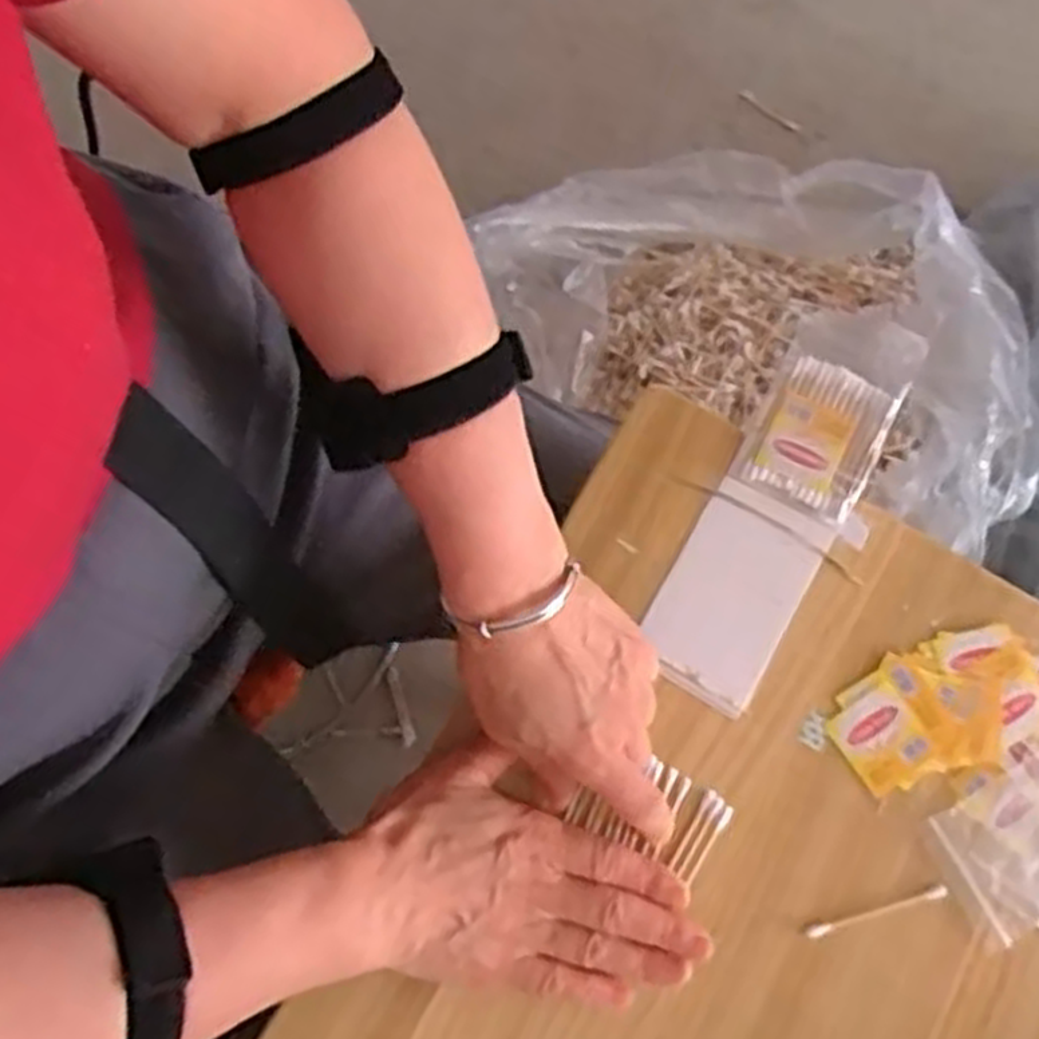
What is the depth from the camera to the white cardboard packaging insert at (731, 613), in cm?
49.3
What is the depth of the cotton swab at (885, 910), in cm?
46.6
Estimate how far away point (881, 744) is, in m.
0.480
